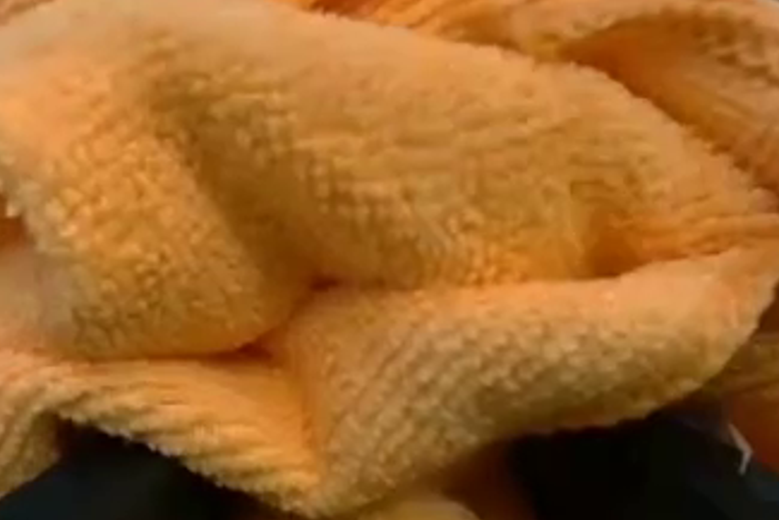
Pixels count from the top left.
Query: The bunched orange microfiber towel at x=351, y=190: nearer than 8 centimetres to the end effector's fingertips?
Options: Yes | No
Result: Yes
